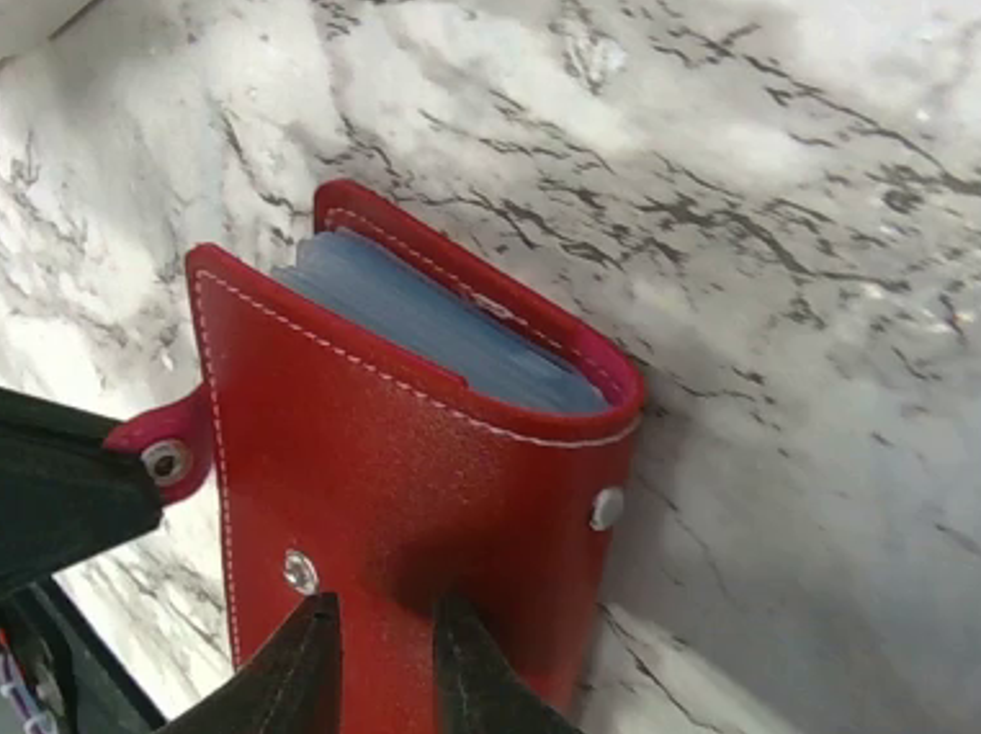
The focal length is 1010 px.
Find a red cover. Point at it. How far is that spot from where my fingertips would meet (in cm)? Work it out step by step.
Where the fingertips would meet: at (385, 619), depth ≈ 14.9 cm
Red cover: at (420, 490), depth ≈ 14.1 cm
Forward = object depth - fingertip depth = 14.1 - 14.9 = -0.8 cm
Right of the fingertips ≈ 0.5 cm
Down from the fingertips ≈ -1.9 cm
Distance = sqrt(forward^2 + right^2 + down^2) = sqrt((-0.8)^2 + 0.5^2 + (-1.9)^2) = 2.1 cm
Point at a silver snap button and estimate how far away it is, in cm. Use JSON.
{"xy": [299, 570], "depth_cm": 17.2}
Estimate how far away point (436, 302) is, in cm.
14.9
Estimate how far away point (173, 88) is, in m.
0.202
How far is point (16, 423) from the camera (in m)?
0.166
